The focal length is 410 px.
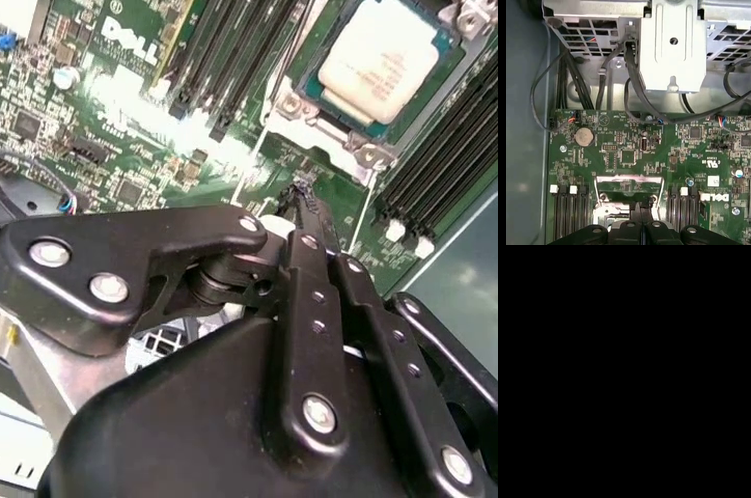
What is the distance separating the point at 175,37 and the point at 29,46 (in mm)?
83

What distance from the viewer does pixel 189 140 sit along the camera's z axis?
212mm

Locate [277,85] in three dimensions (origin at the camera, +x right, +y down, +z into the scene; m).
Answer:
(0.014, -0.077, 0.192)

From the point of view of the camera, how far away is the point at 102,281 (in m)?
0.07

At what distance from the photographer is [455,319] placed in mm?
196

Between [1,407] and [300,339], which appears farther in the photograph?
[1,407]

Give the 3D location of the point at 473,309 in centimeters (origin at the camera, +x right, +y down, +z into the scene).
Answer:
(10.7, 2.9, 18.9)

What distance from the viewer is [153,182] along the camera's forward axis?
226 millimetres

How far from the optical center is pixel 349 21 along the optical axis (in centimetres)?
17.2

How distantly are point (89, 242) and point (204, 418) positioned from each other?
40mm

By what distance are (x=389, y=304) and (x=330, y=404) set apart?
6.7 cm

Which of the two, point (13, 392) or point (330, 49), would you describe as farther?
point (330, 49)

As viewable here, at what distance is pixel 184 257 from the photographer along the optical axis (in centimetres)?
9.9

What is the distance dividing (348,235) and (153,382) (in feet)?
0.61

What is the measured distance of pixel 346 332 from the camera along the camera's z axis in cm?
10.8

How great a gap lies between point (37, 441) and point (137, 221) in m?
0.18

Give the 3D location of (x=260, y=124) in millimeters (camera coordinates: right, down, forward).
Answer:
(6, -62, 206)

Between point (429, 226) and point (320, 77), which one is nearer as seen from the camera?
point (320, 77)

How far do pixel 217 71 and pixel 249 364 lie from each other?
153mm

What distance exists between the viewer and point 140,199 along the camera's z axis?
23.1cm

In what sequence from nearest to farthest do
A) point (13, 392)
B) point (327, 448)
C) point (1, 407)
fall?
point (327, 448) → point (13, 392) → point (1, 407)

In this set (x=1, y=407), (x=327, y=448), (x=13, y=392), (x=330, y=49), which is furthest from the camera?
(x=1, y=407)

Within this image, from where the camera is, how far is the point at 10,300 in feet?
0.23
